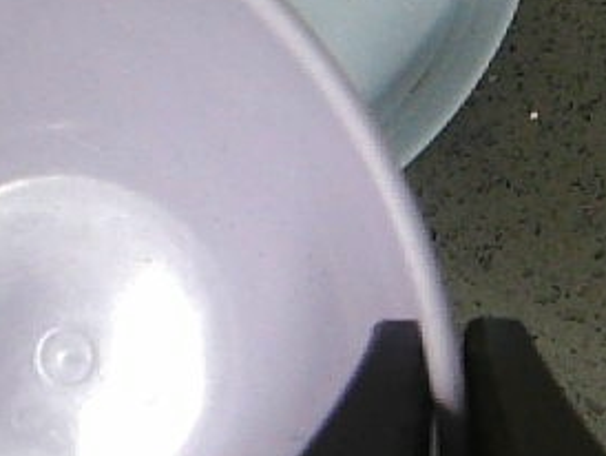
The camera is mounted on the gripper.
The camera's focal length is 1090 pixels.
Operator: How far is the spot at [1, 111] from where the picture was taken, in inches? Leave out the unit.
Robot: 6.3
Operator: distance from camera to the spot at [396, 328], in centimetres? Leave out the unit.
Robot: 11.5
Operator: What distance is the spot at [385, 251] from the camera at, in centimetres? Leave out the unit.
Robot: 12.4
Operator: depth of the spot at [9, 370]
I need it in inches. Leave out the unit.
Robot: 6.6
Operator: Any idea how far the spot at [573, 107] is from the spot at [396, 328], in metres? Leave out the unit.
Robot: 0.194
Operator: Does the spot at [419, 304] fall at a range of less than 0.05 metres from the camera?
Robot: No
